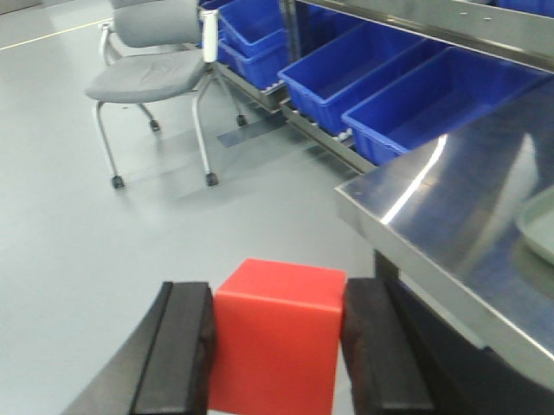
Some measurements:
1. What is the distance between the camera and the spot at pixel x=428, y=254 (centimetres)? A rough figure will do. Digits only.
41
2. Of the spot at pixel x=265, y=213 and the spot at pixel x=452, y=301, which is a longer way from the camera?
spot at pixel x=265, y=213
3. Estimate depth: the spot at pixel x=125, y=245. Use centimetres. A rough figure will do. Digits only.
164
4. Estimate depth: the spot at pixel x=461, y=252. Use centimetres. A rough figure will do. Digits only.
39
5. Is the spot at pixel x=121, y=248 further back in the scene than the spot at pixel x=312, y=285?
yes
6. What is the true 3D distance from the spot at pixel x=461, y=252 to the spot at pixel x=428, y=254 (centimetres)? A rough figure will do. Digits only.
3
